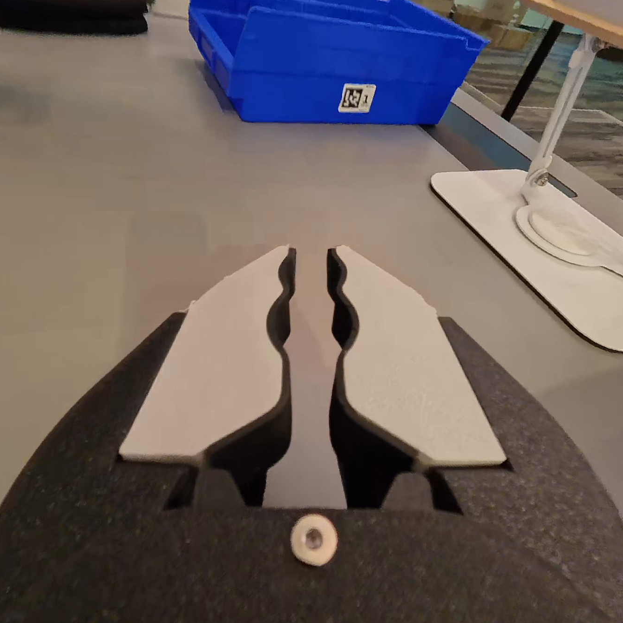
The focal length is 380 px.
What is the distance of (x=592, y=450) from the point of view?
0.212 metres

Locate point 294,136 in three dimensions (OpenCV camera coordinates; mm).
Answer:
(-17, -187, 381)

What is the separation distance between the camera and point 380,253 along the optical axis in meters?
0.286

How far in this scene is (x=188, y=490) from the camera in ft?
0.211

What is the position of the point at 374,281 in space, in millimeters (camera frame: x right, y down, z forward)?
(18, -9, 106)

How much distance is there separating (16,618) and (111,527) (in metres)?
0.012

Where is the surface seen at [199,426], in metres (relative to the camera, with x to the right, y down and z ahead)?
(-0.020, 0.020, 0.069)

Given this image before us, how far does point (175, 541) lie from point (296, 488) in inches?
5.07

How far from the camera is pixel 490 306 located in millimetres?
271

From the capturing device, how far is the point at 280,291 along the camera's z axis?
0.331 ft

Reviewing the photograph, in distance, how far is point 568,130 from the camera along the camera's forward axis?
2840 millimetres

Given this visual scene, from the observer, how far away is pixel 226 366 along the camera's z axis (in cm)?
8.1

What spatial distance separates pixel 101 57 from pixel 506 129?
54.1 cm

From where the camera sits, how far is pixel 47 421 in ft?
0.551

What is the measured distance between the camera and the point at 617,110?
3.549 m
